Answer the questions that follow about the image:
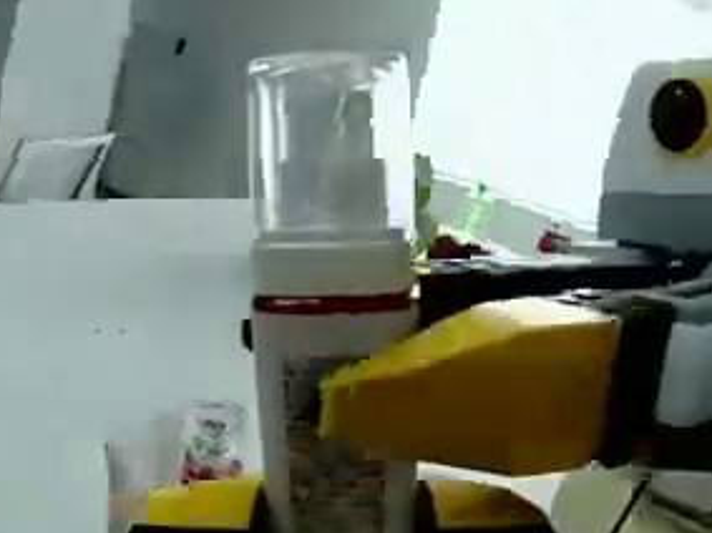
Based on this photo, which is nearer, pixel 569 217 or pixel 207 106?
pixel 569 217

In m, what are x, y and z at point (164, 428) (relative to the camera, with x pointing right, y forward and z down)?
(-0.100, 0.259, 0.087)

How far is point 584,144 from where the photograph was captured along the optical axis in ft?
7.38

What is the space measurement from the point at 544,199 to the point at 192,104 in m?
2.30

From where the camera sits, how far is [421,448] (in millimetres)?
74

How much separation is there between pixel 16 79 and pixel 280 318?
2.99 m

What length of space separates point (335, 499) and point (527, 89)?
8.432 ft

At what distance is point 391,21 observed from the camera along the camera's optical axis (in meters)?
2.61

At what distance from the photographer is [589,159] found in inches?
88.32

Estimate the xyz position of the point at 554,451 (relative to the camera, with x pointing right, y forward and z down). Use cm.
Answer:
(3.2, 7.8, 3.0)

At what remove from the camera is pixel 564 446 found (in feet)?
0.26

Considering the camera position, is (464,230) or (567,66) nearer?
(464,230)

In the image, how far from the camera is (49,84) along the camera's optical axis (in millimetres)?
2453

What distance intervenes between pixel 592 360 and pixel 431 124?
268.3 centimetres

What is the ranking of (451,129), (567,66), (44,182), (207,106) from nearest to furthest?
(44,182) → (567,66) → (451,129) → (207,106)

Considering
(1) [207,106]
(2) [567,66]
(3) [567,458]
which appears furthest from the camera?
(1) [207,106]

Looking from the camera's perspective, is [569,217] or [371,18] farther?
[371,18]

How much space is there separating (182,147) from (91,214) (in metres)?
2.41

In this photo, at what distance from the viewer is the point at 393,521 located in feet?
0.30

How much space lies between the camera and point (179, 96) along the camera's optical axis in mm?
3326

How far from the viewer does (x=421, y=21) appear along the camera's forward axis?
254.1 centimetres

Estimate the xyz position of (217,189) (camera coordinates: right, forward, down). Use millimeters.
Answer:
(-874, 3258, -484)

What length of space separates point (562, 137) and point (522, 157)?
22.2 cm
